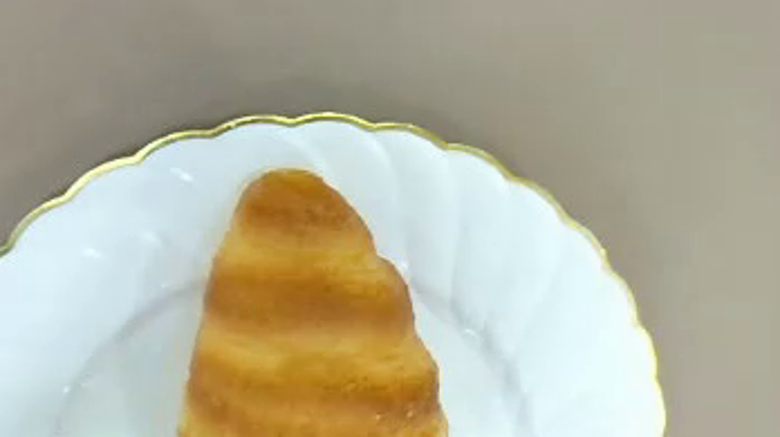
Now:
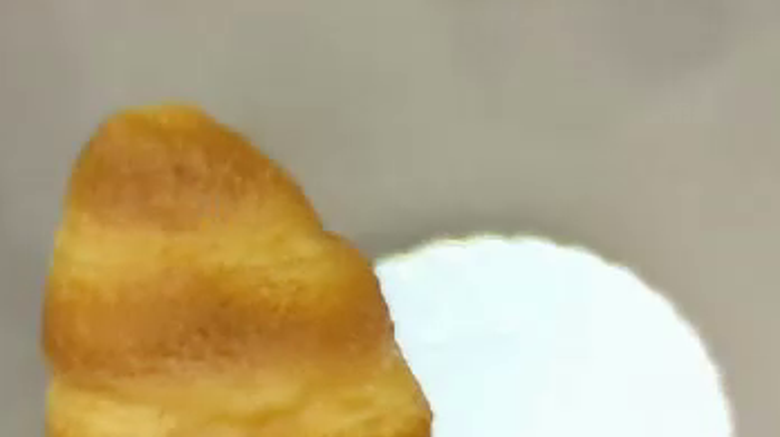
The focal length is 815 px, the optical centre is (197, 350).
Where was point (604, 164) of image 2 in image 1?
out of view
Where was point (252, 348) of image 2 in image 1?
moved
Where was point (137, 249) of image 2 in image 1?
moved
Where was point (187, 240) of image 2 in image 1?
moved
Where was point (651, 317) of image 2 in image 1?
[525, 222]
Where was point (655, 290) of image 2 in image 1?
[537, 178]
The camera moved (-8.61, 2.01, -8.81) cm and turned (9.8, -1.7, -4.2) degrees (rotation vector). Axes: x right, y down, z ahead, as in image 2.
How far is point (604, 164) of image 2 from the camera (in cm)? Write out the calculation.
Same point in image 1: out of view, so can't triangulate
Depth by eye ~ 29.0 cm
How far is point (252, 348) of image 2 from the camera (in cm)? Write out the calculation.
Same point in image 1: it moved, so can't triangulate
Depth by eye ~ 10.1 cm
